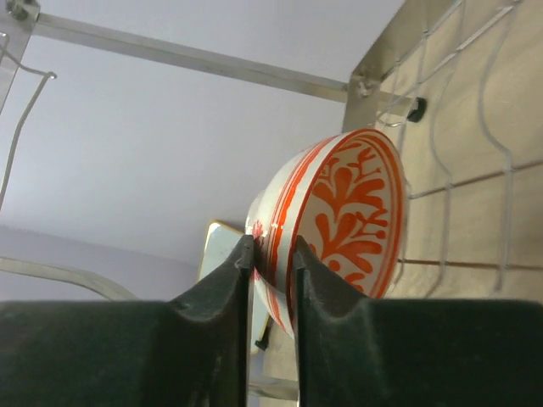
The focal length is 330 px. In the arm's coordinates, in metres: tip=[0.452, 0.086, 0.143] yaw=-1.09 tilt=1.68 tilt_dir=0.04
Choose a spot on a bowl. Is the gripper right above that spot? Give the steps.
Bowl: at (338, 195)
Spot straight below the gripper: (539, 299)
Gap right in the image: about 0.012 m (measured in the arm's xy plane; from this camera angle, the point appears left of the landing spot)
Gap up in the image: about 0.045 m
Image right, in the arm's axes = (cos(yaw), sin(yaw)) = (cos(-1.09), sin(-1.09)) = (0.462, -0.887)
Image up, in the arm's axes = (-sin(yaw), cos(yaw)) = (0.887, 0.462)
Move = gap right * image right + gap up * image up = 0.012 * (0.462, -0.887) + 0.045 * (0.887, 0.462) = (0.045, 0.010) m
Goal = tip + move = (0.452, 0.086) + (0.045, 0.010) = (0.497, 0.096) m
Distance to move = sqrt(0.045^2 + 0.010^2) = 0.046 m
Lined up (within 0.02 m)? 0.046 >= 0.02, so no
